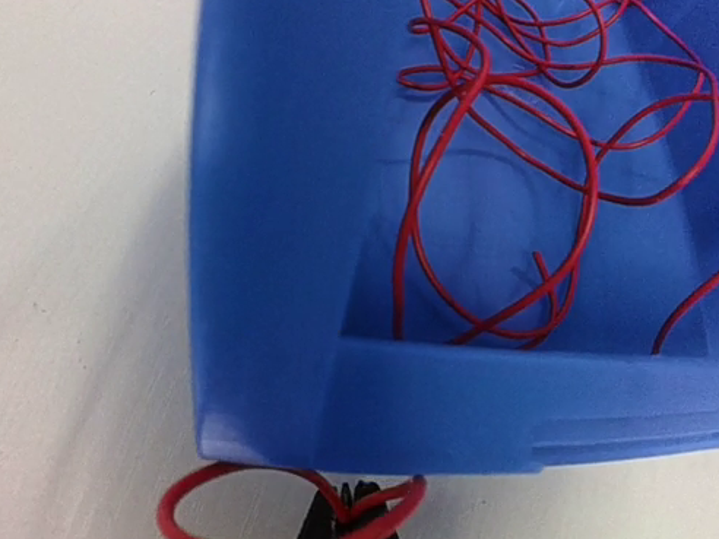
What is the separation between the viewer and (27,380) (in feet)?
0.30

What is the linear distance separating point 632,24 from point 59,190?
0.716ft

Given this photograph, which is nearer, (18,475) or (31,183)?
(18,475)

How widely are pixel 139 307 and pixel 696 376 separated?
0.11 metres

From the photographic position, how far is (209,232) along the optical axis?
3.3 cm

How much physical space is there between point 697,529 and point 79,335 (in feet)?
0.59

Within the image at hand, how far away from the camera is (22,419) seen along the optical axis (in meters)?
0.09

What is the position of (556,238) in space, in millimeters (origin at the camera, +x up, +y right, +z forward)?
(8, 54, 130)

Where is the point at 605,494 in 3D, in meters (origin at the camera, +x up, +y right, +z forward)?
(-0.060, 0.065, 0.112)

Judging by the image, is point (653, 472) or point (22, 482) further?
point (653, 472)

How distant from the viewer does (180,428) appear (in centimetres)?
9.7

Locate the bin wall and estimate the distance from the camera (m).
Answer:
[478, 408], 0.054 m

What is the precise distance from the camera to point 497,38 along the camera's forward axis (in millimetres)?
151

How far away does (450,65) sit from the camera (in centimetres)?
14.1

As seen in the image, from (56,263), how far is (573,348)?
129 millimetres

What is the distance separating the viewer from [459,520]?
0.338ft

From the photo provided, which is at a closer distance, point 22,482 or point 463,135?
point 22,482

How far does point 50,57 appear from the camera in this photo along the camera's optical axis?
0.390 ft
